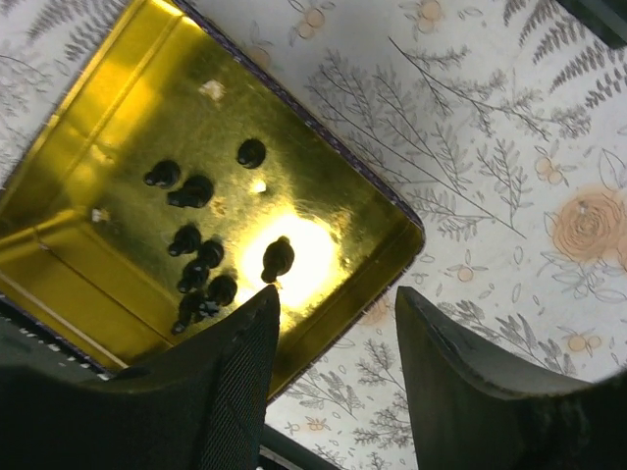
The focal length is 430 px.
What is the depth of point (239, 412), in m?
0.086
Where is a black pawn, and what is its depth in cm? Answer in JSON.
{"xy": [161, 177], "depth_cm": 23.8}
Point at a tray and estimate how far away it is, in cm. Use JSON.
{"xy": [170, 98], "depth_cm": 23.3}
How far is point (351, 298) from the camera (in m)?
0.242
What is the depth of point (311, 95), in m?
0.235
